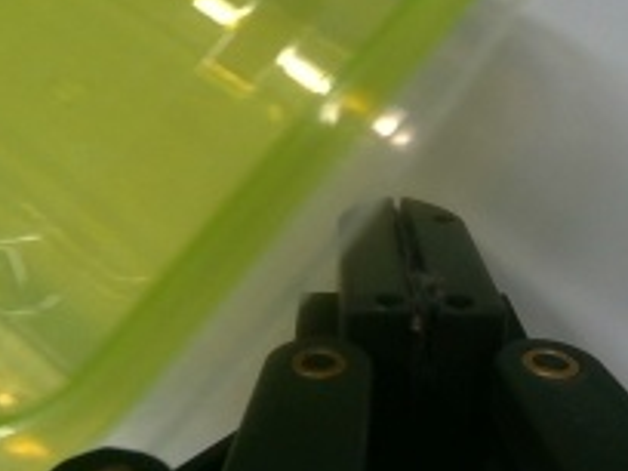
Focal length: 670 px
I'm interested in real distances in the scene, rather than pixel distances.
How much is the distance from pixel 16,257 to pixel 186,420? ~45 millimeters.
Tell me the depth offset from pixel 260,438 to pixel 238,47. ~85 millimeters.
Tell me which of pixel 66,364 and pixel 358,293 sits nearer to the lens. Pixel 358,293.
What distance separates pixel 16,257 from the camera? ~118 millimeters.
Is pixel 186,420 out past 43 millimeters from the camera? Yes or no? Yes.
